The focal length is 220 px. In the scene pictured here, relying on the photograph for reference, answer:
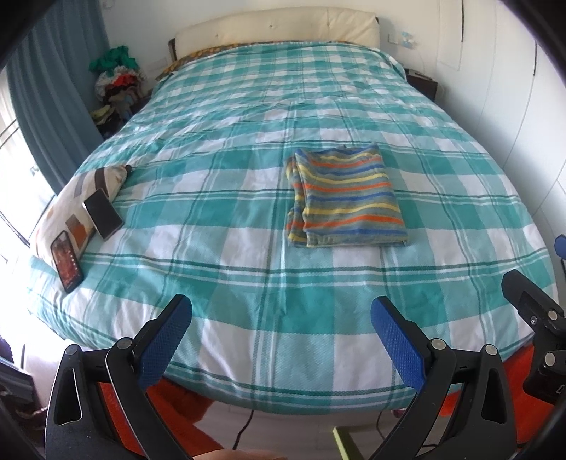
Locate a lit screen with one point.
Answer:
(66,261)

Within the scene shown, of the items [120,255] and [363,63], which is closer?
[120,255]

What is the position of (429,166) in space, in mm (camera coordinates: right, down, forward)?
(365, -167, 422)

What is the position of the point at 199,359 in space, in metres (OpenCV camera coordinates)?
(-0.106, 0.164, 0.240)

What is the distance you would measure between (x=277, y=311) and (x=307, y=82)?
1083 mm

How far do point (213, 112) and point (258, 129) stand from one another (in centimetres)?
33.0

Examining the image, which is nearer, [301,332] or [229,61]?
[301,332]

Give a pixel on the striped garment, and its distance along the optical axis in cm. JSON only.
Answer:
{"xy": [345, 196], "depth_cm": 36.4}

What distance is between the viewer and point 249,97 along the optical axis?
824mm

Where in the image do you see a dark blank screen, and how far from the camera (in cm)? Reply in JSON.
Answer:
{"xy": [103, 213], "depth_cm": 42.9}

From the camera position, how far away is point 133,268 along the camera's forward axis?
1.123 ft

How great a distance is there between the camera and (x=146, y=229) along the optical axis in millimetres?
404

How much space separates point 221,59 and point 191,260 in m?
1.53

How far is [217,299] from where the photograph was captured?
29.6 cm

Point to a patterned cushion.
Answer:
(76,193)

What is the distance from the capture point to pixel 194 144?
1.913 feet

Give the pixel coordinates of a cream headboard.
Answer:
[283, 30]

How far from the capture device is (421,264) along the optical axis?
0.29m

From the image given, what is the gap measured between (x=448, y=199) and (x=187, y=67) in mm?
1811

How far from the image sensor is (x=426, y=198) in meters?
0.36

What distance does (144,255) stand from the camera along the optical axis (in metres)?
0.36

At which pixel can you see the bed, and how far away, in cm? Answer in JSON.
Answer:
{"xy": [247, 117], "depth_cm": 65.8}

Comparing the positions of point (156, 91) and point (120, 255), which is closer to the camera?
point (120, 255)
